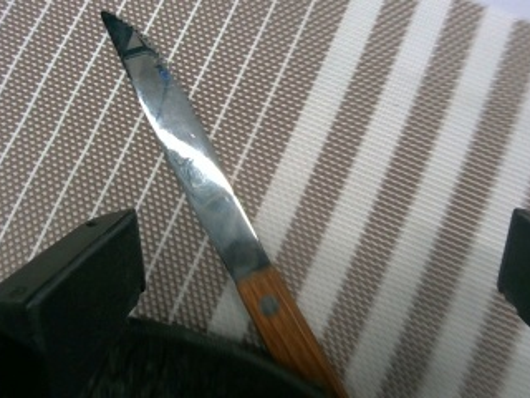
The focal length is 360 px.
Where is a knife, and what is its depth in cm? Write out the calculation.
Pixel: (287, 335)
Endpoints: (200, 217), (236, 197)
Size in pixels = sqrt((236 - 200)^2 + (217 - 197)^2) = 41 px
Real size: about 1.3 cm
Distance = focal length * real size / size in pixels = 360 * 1.3 / 41 = 11.4 cm
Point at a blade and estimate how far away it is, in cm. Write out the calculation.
Pixel: (189, 153)
Endpoints: (162, 150), (203, 129)
Size in pixels = sqrt((203 - 162)^2 + (150 - 129)^2) = 46 px
Real size: about 1.5 cm
Distance = focal length * real size / size in pixels = 360 * 1.5 / 46 = 11.7 cm
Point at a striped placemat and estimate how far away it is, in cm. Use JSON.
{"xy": [406, 116], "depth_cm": 12.1}
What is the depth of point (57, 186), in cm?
12.0
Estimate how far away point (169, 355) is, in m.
0.083
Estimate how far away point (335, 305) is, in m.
0.113
